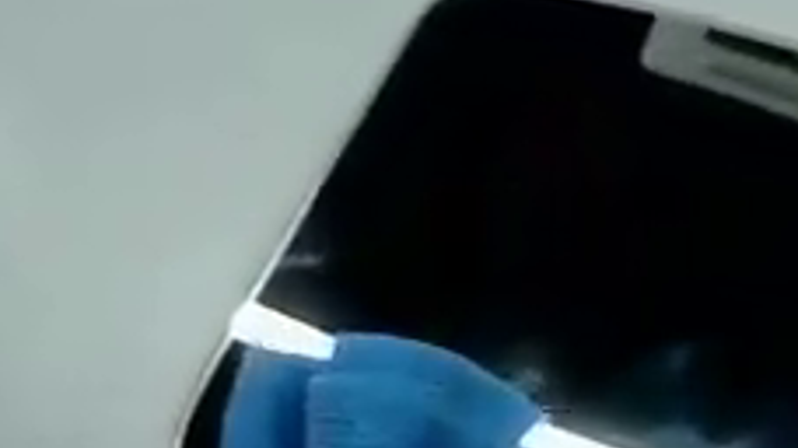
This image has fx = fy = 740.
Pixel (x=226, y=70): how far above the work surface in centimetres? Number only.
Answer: 0.0
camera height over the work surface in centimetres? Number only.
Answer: 14.7
